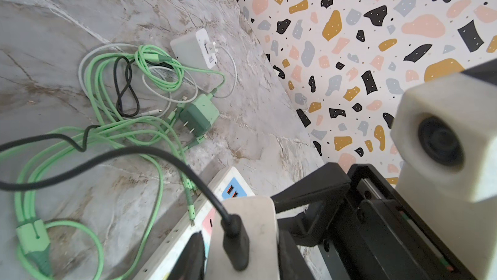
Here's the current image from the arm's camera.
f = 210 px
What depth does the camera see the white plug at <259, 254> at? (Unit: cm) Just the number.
8.9

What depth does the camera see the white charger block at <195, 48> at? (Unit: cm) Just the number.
29.4

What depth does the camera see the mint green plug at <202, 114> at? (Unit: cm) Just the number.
29.0

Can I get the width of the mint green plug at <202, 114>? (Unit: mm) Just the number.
49

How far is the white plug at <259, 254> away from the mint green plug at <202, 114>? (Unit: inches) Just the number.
8.7

